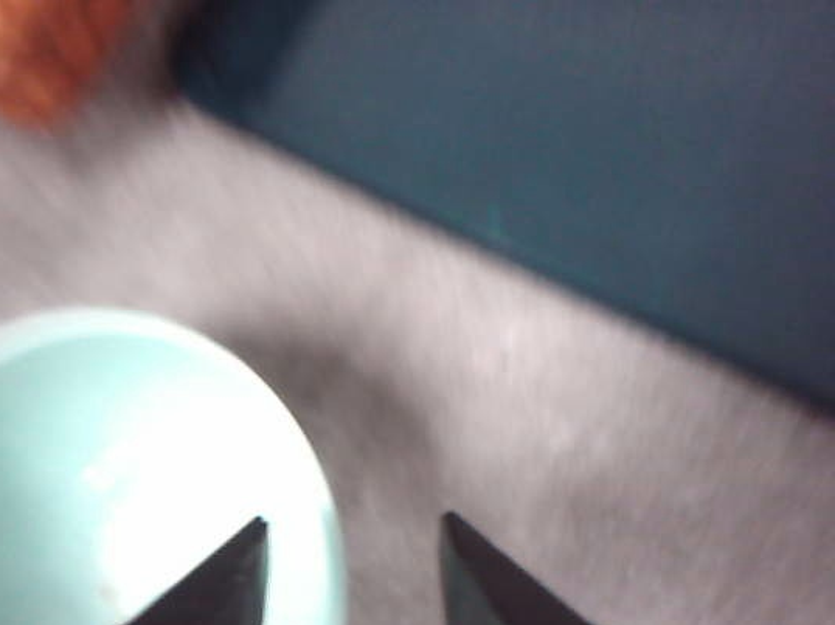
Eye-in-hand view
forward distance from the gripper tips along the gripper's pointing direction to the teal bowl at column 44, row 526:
6.6 cm
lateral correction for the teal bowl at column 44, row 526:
left
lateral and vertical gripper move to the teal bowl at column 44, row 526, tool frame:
left by 8.8 cm, down by 4.2 cm
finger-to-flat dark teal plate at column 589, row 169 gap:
13.6 cm
